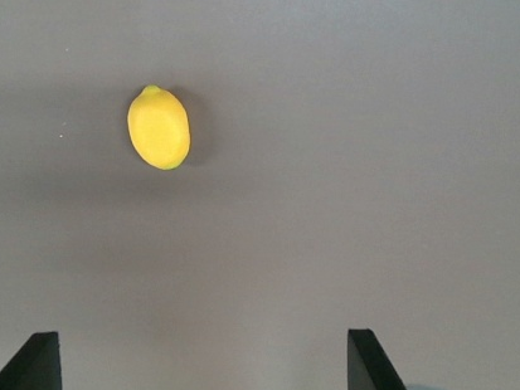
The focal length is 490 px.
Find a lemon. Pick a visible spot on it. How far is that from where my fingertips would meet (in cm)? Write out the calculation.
Where the fingertips would meet: at (203, 339), depth ≈ 16.4 cm
Lemon: at (155, 118), depth ≈ 49.5 cm
Forward = object depth - fingertip depth = 49.5 - 16.4 = 33.1 cm
Right of the fingertips ≈ -7.1 cm
Down from the fingertips ≈ -10.3 cm
Distance = sqrt(forward^2 + right^2 + down^2) = sqrt(33.1^2 + (-7.1)^2 + (-10.3)^2) = 35.4 cm
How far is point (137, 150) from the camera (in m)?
0.513
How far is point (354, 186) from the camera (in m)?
0.565
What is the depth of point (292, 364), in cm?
63.1
